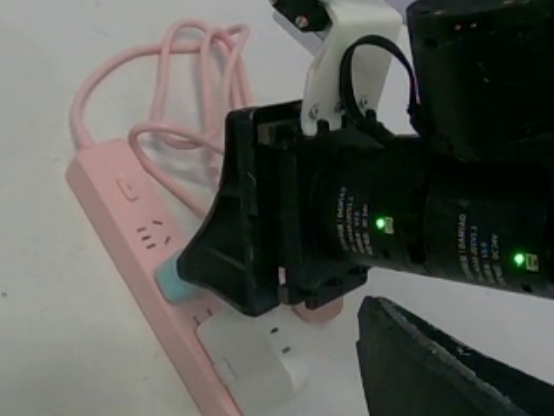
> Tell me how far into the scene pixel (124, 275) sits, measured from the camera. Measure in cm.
44.2 centimeters
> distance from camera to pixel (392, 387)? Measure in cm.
12.7 centimeters
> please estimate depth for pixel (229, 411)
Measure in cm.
41.3 centimeters
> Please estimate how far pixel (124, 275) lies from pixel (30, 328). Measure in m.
0.076 meters
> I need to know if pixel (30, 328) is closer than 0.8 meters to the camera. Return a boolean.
True
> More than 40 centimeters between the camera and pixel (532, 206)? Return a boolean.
False
